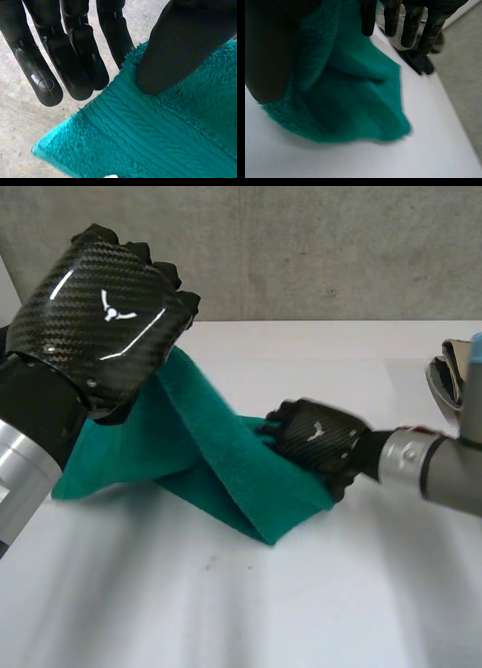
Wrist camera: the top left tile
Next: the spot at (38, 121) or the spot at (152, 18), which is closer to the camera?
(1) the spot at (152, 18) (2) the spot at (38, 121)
(2) the spot at (38, 121)
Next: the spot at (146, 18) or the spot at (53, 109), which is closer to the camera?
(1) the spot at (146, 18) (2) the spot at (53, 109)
(2) the spot at (53, 109)
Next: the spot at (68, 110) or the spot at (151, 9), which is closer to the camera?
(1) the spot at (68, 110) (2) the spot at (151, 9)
(1) the spot at (68, 110)
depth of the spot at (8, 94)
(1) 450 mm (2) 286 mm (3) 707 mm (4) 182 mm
(3) 707 mm
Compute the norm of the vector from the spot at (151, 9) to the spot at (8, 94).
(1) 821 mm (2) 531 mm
(1) 821 mm
